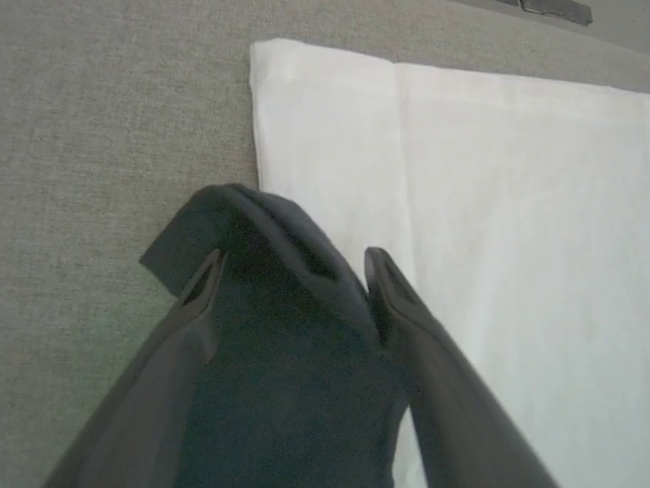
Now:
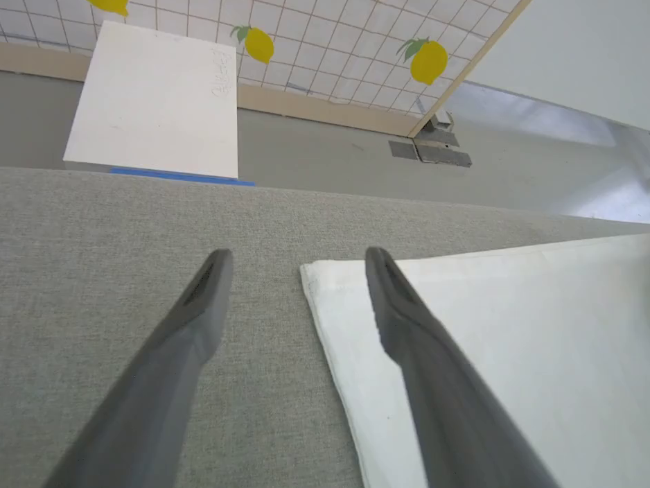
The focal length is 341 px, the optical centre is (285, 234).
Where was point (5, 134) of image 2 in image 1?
out of view
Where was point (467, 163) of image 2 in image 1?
[586, 20]
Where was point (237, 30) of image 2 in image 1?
out of view
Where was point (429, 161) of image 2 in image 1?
[533, 10]
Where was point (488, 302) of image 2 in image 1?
[532, 146]
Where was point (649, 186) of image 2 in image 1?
out of view
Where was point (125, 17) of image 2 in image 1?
out of view
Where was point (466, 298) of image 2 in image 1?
[500, 134]
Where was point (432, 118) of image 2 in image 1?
out of view
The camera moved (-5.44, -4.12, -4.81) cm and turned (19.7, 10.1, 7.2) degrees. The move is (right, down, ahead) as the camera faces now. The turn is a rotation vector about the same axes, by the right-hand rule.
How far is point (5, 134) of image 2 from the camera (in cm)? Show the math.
Same point in image 1: out of view, so can't triangulate
Depth by eye: about 57.7 cm
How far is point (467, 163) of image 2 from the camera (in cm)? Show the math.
Same point in image 1: (586, 20)
Lens distortion: too large to triangulate
Depth by eye: about 90.1 cm
